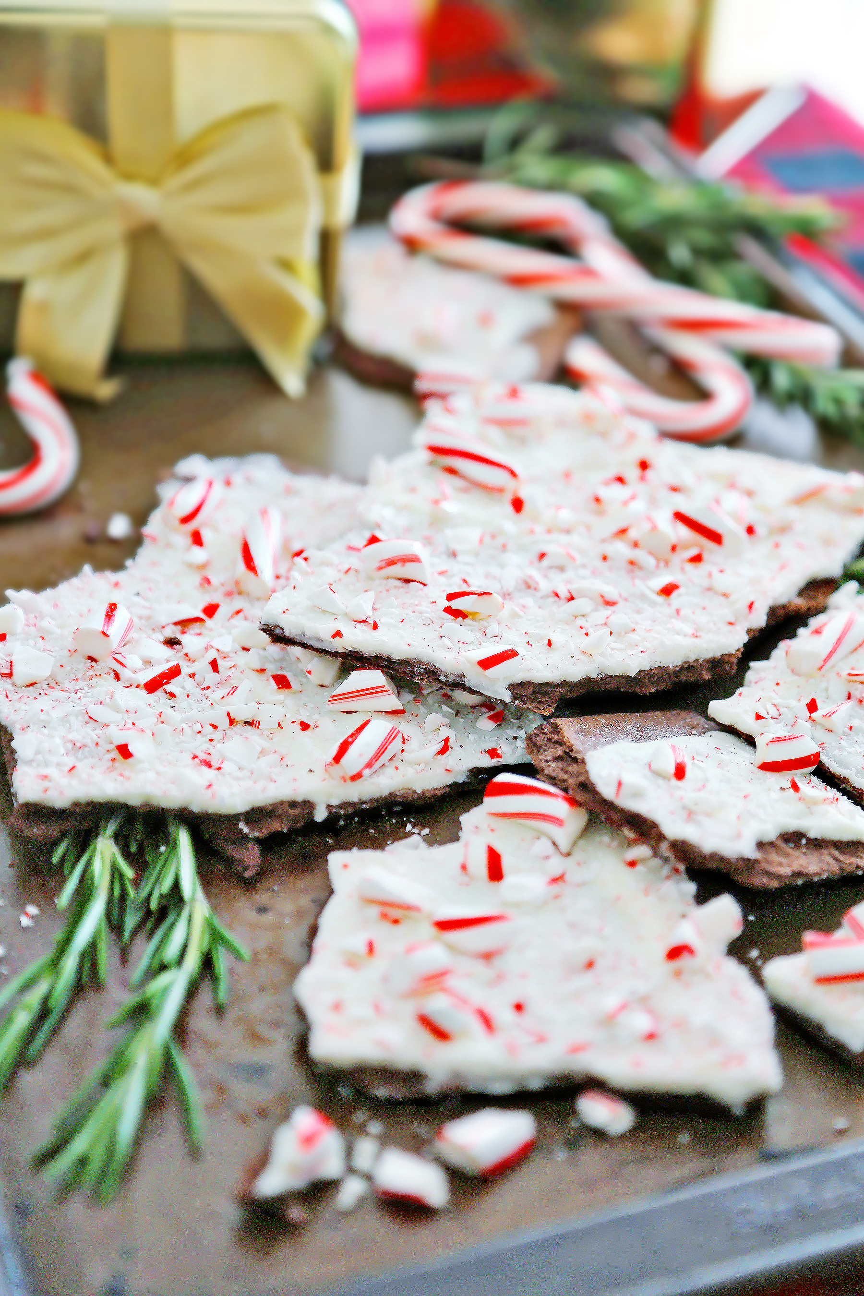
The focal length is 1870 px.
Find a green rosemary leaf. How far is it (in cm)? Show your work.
Position in the image: (186, 1097)
Endpoints: (173, 1037), (199, 1150)
Size in pixels = sqrt((199 - 173)^2 + (1150 - 1037)^2) = 116 px
Real size: about 2.2 cm
Depth = focal length * real size / size in pixels = 1870 * 2.2 / 116 = 35.5 cm
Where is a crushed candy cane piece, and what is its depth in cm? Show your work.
Position in the image: (536, 808)
Endpoints: (487, 784), (583, 830)
Size in pixels = sqrt((583 - 487)^2 + (830 - 784)^2) = 106 px
Real size: about 2.2 cm
Depth = focal length * real size / size in pixels = 1870 * 2.2 / 106 = 38.8 cm
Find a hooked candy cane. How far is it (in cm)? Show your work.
Position in the image: (608, 294)
Endpoints: (410, 193), (829, 365)
Size in pixels = sqrt((829 - 410)^2 + (365 - 193)^2) = 453 px
Real size: about 13.8 cm
Depth = focal length * real size / size in pixels = 1870 * 13.8 / 453 = 57.0 cm
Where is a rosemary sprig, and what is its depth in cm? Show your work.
Position in the image: (152, 1030)
Endpoints: (92, 1189), (188, 831)
Size in pixels = sqrt((188 - 92)^2 + (1189 - 831)^2) = 371 px
Real size: about 7.2 cm
Depth = focal length * real size / size in pixels = 1870 * 7.2 / 371 = 36.3 cm
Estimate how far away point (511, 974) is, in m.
0.373
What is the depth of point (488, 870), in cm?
38.7
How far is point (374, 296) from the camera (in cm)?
57.4
